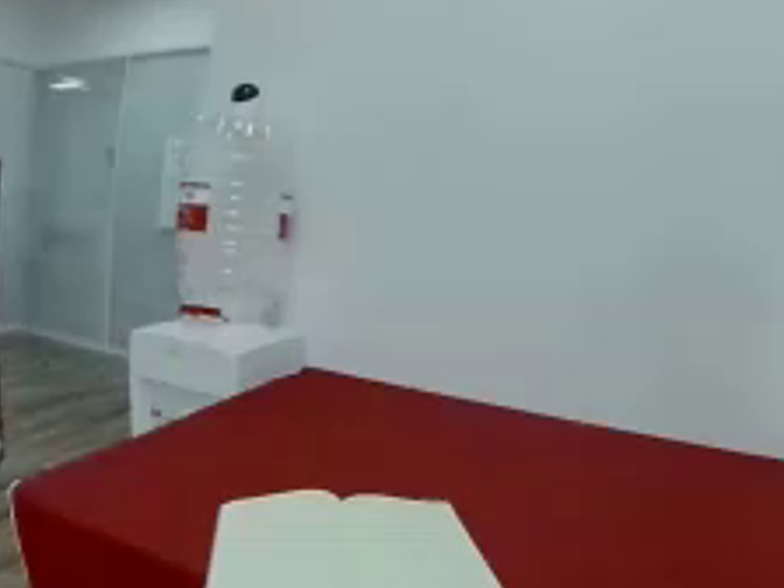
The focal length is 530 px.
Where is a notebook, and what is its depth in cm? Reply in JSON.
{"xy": [344, 558], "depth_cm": 53.6}
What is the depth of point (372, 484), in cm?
73.0
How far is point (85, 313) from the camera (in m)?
4.30
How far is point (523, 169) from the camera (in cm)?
108.8
